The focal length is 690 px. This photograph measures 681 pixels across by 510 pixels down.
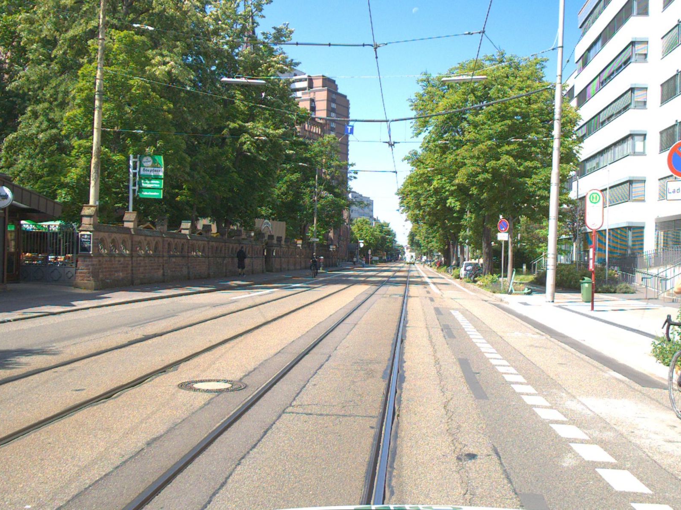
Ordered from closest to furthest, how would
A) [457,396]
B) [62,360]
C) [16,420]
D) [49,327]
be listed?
[16,420], [457,396], [62,360], [49,327]

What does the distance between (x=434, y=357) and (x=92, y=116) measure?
24674 mm

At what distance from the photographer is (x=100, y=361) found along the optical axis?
9506mm

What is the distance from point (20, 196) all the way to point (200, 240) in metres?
14.7

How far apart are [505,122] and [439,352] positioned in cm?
2481

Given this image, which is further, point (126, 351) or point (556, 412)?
point (126, 351)

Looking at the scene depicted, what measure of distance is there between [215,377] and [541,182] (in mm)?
26086

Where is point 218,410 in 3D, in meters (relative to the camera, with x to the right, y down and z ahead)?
(-1.16, 1.42, 6.61)

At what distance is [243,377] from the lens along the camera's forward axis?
27.9ft

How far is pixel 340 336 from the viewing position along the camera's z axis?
12.6m

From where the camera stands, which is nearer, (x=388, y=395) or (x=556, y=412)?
(x=556, y=412)

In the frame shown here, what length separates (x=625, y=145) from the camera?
49.0 meters

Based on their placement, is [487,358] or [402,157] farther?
[402,157]

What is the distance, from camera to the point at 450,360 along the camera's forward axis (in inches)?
394

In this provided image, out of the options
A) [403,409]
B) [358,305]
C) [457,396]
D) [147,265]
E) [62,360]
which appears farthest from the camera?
[147,265]

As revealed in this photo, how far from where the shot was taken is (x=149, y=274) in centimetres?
2991

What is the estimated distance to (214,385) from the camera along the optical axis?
25.7 ft

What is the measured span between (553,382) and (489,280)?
28.3m

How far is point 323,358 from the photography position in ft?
33.1

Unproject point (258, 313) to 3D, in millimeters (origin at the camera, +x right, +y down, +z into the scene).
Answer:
(-2030, 1381, 17316)

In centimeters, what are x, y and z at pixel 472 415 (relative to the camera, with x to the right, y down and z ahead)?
(129, 149, 667)

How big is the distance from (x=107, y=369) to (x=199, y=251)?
94.1 ft

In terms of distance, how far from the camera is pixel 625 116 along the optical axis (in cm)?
4778
